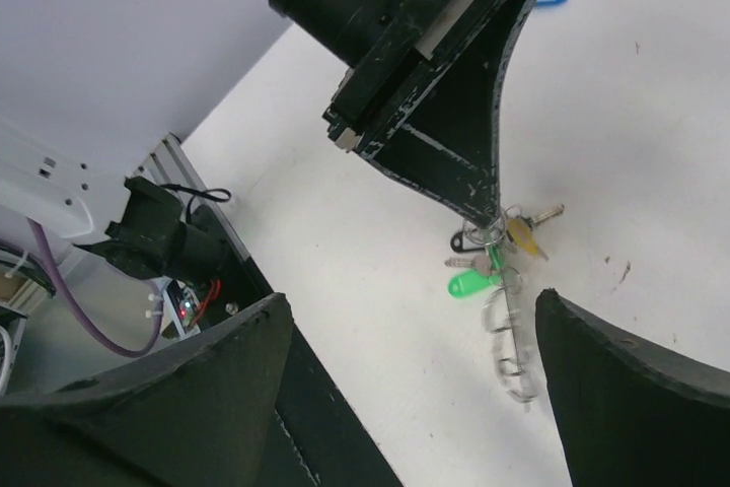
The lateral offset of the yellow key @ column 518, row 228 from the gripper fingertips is 8.8 centimetres right.
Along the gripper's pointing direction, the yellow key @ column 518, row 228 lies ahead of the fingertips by 16.9 centimetres.
